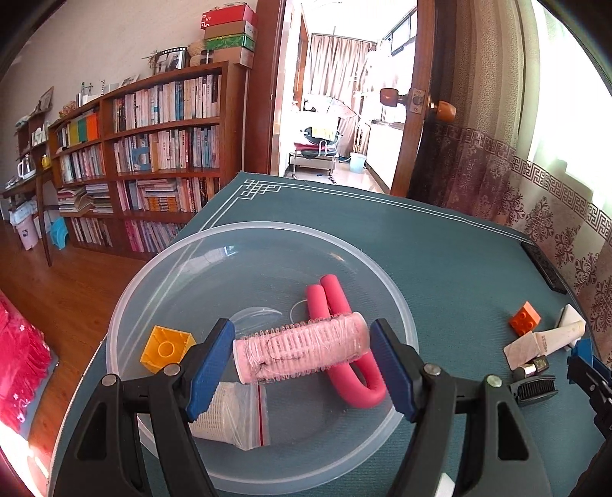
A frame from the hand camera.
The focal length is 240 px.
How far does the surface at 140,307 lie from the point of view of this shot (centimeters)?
Approximately 15.6 cm.

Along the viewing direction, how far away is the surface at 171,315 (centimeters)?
Approximately 17.7 cm.

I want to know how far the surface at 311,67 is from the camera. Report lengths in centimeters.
Approximately 322.3 cm.

